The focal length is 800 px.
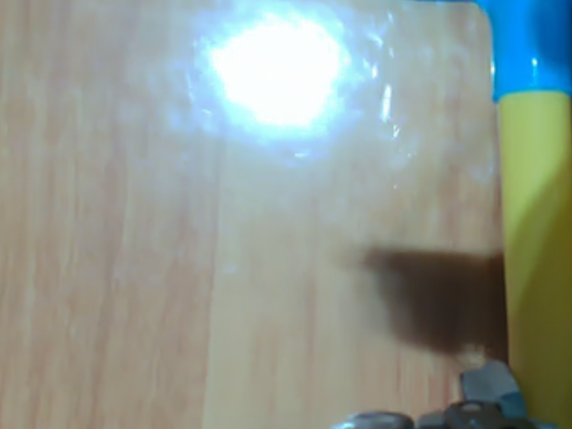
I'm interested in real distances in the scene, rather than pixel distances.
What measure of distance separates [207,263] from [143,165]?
1.52 inches

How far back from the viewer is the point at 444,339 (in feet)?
0.88

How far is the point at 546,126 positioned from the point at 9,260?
0.620 feet

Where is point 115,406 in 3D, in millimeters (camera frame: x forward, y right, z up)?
(290, -58, -67)

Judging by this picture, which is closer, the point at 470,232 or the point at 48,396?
the point at 470,232

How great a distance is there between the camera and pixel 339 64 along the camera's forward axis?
10.14 inches

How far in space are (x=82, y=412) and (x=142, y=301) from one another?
46 millimetres

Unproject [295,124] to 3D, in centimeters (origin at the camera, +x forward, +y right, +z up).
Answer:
(26.3, 0.3, 2.9)

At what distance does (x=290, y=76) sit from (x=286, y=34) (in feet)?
0.04

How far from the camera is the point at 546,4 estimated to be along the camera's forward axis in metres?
0.18

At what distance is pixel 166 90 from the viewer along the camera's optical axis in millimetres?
267

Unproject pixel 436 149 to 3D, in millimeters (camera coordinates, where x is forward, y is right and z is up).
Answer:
(258, 49, 21)

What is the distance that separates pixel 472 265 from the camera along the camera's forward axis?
0.26 m

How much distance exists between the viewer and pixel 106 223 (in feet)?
0.91

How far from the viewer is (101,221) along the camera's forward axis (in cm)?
27.9

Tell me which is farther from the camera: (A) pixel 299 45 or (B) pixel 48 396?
(B) pixel 48 396

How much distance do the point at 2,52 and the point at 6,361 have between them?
0.10m

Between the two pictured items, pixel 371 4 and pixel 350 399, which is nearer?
pixel 371 4

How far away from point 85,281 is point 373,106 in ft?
0.37

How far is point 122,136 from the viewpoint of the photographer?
0.893 ft

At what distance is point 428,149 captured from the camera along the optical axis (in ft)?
0.85
